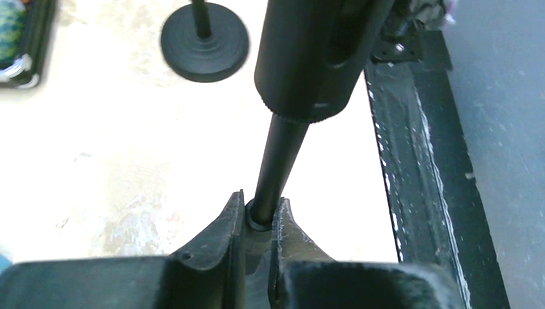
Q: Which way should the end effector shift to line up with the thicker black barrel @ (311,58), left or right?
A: right
